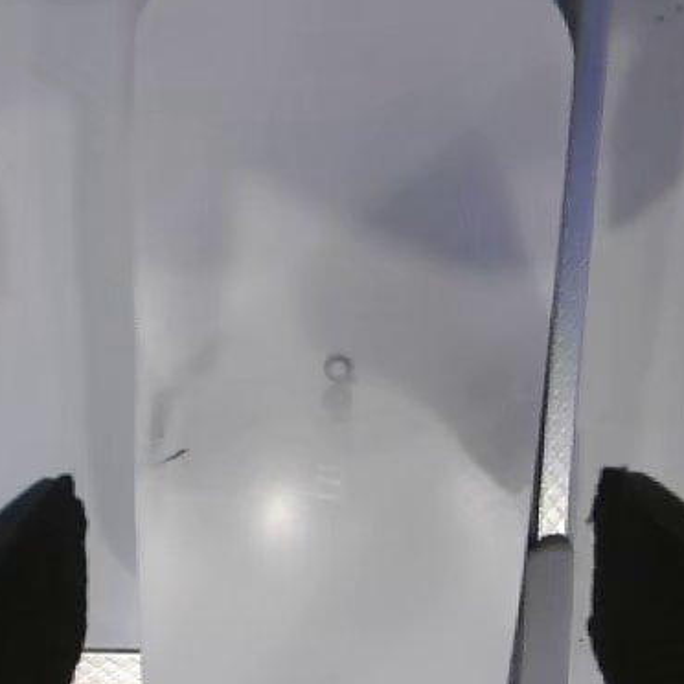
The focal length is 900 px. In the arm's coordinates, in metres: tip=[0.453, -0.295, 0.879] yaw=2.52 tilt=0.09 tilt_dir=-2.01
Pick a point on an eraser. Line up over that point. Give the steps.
Eraser: at (350, 341)
Spot straight below the gripper: (335, 476)
Gap right in the picture ≈ 0.002 m
Gap up in the picture ≈ 0.021 m
Picture right, in the arm's axes = (cos(yaw), sin(yaw)) = (cos(2.52), sin(2.52)) = (-0.813, 0.582)
Picture up, in the arm's axes = (-sin(yaw), cos(yaw)) = (-0.582, -0.813)
Move = gap right × picture right + gap up × picture up = 0.002 × (-0.813, 0.582) + 0.021 × (-0.582, -0.813) = (-0.014, -0.016) m
Goal = tip + move = (0.453, -0.295) + (-0.014, -0.016) = (0.439, -0.311) m
Length of the move = √((-0.014)² + (-0.016)²) = 0.021 m
Lined up already (within 0.02 m)? 0.021 ≥ 0.02, so no
